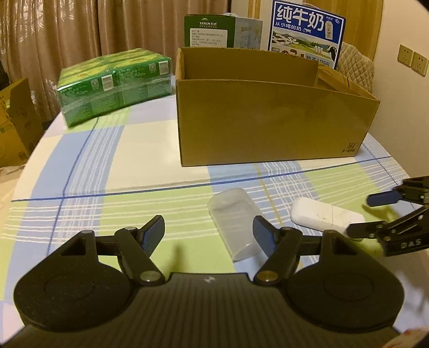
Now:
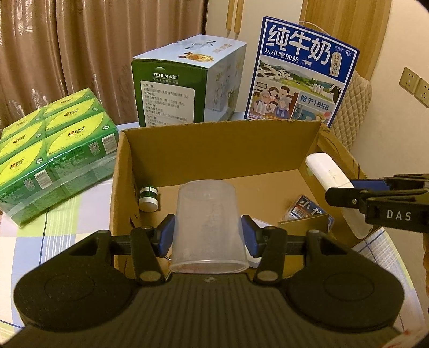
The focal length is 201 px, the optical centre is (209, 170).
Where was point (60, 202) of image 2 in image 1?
[112, 110]
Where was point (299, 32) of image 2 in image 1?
[299, 9]
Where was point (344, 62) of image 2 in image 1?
[335, 28]
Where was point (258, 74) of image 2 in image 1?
[272, 41]
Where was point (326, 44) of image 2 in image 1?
[319, 16]
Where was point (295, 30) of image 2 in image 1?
[296, 8]
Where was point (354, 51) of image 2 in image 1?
[342, 19]
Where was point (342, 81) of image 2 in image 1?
[336, 42]
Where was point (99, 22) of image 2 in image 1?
[136, 15]
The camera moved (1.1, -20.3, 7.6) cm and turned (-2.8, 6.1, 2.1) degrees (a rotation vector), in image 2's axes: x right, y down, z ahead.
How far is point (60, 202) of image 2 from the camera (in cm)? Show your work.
Match in image 1: (112, 110)
Lens distortion: too large to triangulate
Depth by eye ≈ 29.1 cm
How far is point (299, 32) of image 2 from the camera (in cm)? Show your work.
Match in image 1: (299, 9)
Lens distortion: too large to triangulate
Depth by eye ≈ 31.4 cm
